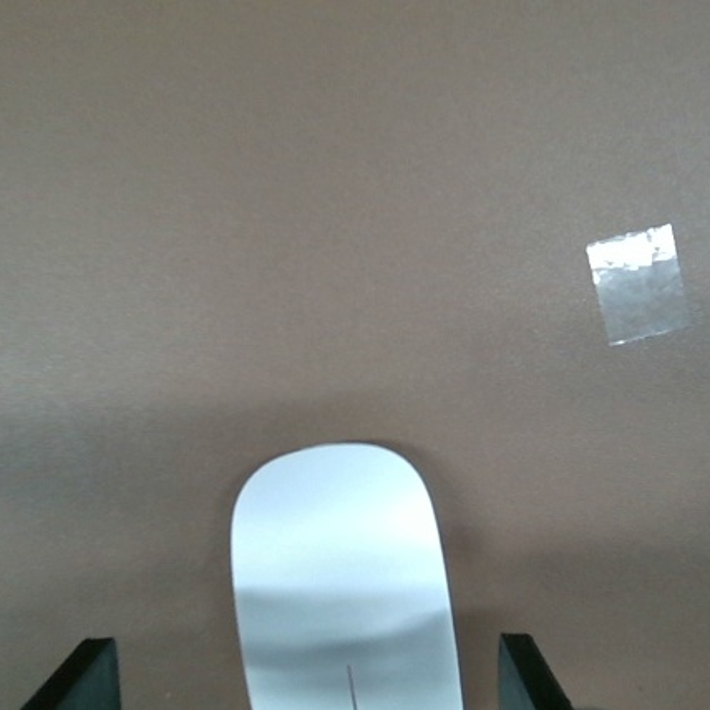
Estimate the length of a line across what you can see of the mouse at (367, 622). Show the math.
Real span: about 5.9 cm
Edge pixels: (238, 638), (451, 612)
Span in the image = sqrt((451 - 238)^2 + (638 - 612)^2) = 215 px
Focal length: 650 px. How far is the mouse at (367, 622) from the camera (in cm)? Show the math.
Depth = focal length * real span / span in the image = 650 * 5.9 / 215 = 17.8 cm
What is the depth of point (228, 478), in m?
0.19
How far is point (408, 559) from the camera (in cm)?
17.5
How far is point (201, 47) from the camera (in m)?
0.17
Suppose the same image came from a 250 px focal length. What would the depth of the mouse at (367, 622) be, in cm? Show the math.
Depth = focal length * real span / span in the image = 250 * 5.9 / 215 = 6.9 cm
